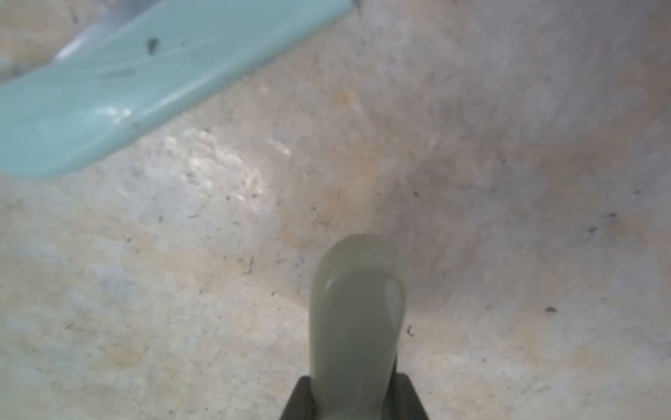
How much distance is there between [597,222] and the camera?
96 millimetres

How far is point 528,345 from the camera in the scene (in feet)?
0.395

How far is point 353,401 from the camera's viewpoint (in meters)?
0.078

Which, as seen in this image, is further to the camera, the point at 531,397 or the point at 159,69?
the point at 531,397

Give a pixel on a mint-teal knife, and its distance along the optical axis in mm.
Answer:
[154,58], 71 mm

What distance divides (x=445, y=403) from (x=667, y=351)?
0.093 metres

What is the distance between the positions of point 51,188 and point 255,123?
61 mm

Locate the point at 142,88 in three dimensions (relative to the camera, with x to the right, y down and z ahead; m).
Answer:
(-0.043, -0.026, 0.074)

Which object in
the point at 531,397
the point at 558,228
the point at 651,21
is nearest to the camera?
the point at 651,21

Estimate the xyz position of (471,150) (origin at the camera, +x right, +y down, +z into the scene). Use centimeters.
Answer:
(3.9, -1.6, 8.7)

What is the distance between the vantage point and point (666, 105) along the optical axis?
80mm

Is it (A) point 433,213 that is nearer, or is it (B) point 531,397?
(A) point 433,213

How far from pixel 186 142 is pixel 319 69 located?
4.1 cm

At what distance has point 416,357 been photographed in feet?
0.405

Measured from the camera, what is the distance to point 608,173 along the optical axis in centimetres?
8.8

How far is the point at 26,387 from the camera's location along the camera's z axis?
0.441 feet

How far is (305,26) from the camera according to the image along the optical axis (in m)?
0.068

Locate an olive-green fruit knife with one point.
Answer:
(357, 341)

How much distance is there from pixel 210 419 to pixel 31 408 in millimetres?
72
